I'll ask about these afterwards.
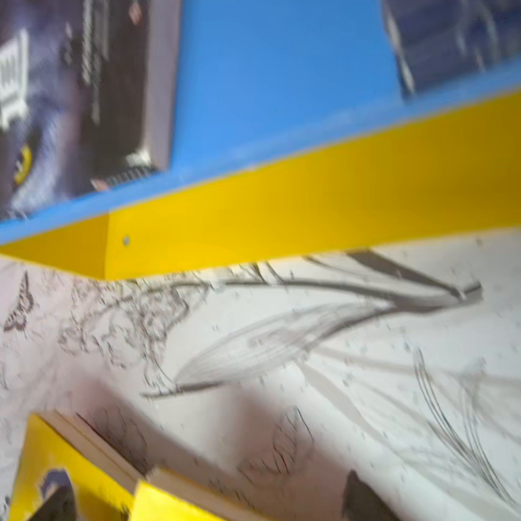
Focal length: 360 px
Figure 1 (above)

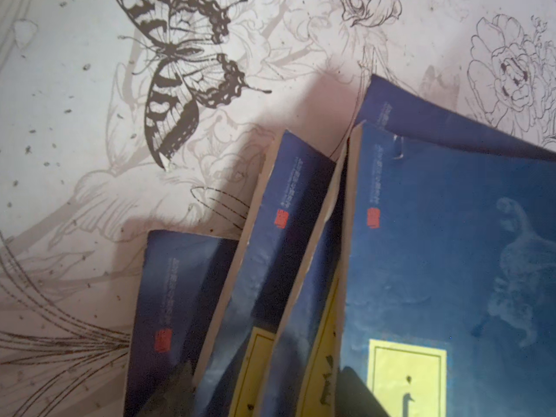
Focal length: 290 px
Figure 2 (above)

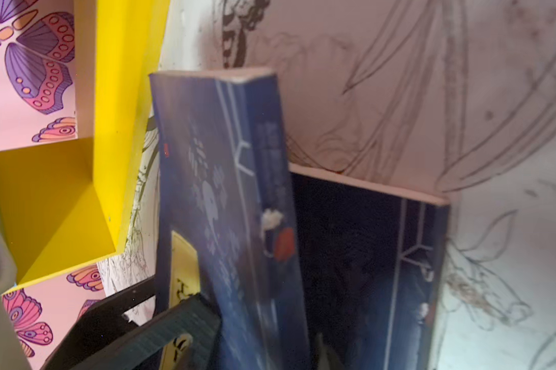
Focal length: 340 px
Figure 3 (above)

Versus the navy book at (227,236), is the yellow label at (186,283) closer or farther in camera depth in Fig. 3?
Farther
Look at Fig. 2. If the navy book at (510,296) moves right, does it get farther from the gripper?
Yes
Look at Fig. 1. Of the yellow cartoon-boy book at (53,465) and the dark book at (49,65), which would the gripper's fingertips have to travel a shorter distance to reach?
The dark book
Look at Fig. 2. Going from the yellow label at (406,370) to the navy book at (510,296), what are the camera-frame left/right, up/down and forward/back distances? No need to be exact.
Right 46 mm, up 21 mm and forward 12 mm
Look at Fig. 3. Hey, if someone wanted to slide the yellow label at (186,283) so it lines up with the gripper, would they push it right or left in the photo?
Right
